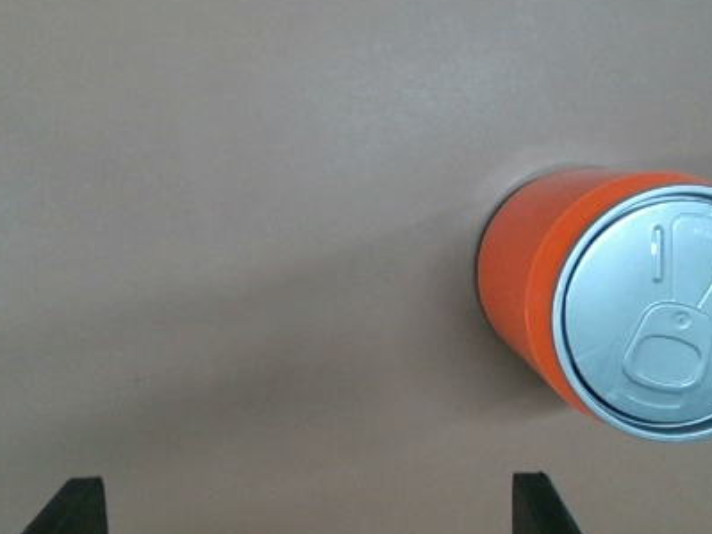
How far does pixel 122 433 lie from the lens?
658 mm

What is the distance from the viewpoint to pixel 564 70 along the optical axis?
60.8 cm

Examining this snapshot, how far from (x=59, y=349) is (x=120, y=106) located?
0.232m

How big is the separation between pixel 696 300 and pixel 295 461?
0.390m

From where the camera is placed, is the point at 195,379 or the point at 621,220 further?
the point at 195,379

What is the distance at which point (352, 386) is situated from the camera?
2.141 feet

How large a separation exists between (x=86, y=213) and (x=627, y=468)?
561mm

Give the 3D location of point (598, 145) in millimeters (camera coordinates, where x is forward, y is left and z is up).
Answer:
(619, -219, 110)

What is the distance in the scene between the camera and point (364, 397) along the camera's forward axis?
65.5 centimetres

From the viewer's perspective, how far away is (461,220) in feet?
2.063

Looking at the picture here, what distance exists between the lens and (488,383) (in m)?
0.654

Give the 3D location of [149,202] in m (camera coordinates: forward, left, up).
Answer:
(0.624, 0.188, 0.059)

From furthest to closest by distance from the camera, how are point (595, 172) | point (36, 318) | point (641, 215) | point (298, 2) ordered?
point (36, 318) → point (298, 2) → point (595, 172) → point (641, 215)

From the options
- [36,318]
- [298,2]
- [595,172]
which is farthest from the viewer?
[36,318]

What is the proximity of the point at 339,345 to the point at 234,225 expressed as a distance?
0.147 m

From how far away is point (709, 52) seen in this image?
0.607 metres

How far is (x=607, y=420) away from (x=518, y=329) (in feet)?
0.296

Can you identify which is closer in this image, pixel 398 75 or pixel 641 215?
pixel 641 215

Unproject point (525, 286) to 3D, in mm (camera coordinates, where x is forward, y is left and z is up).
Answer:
(481, -118, -13)

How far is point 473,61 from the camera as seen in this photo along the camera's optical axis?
60.6cm

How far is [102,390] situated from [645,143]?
1.802 feet

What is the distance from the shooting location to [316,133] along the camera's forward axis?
61.5 centimetres

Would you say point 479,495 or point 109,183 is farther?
point 479,495
